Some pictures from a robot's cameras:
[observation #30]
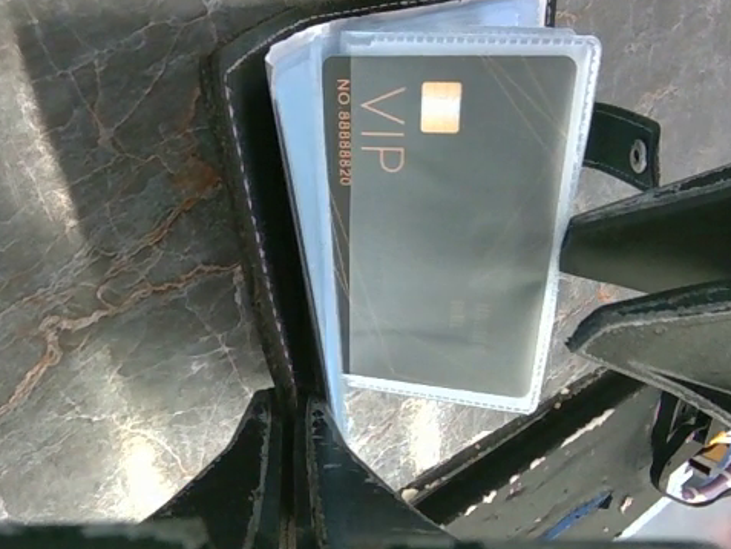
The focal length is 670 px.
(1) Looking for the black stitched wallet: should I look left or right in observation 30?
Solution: right
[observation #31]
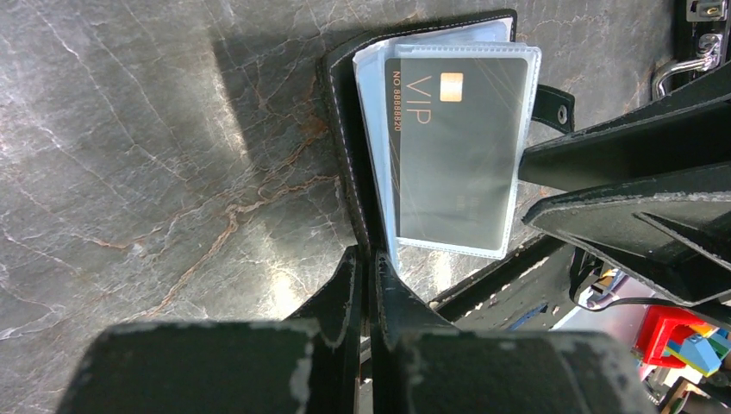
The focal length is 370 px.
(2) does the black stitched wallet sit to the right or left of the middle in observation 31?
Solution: right
